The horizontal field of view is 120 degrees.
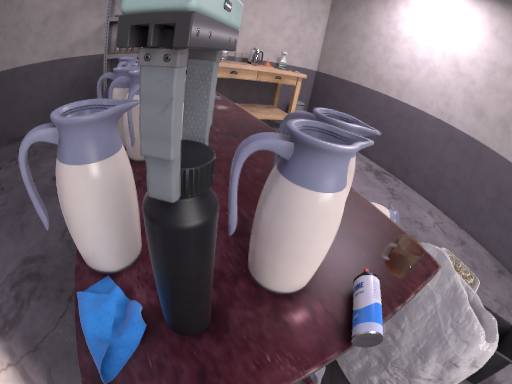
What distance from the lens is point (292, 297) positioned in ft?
1.345

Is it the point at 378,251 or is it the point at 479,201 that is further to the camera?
the point at 479,201

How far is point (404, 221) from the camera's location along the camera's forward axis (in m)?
1.999

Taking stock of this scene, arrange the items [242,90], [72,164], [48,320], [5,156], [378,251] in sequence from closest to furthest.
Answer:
1. [72,164]
2. [378,251]
3. [48,320]
4. [5,156]
5. [242,90]

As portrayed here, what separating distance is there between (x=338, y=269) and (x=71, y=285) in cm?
126.1

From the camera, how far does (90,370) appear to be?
22.2 centimetres

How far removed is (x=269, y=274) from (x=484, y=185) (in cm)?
280.0

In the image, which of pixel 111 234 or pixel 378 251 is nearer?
pixel 111 234

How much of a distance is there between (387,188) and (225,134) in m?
2.228

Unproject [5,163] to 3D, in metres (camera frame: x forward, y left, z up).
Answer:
(1.629, 2.696, 0.307)

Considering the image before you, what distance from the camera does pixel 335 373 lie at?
2.773 ft

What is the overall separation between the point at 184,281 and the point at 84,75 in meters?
3.302

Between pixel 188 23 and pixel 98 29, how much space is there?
129.78 inches

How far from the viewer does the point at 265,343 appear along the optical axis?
0.327 metres

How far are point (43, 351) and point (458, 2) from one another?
14.466ft

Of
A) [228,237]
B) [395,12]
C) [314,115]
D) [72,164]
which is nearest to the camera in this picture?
[72,164]

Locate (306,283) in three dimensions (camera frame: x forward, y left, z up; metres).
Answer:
(0.424, -0.093, -0.169)

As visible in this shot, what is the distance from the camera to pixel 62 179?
0.872ft

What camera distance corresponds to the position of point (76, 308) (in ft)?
0.967

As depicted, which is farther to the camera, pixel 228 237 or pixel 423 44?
pixel 423 44

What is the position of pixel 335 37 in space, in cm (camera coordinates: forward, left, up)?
(328.8, -129.3, 251.3)

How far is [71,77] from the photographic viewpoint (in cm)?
220.7

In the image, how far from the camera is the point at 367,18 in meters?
2.672
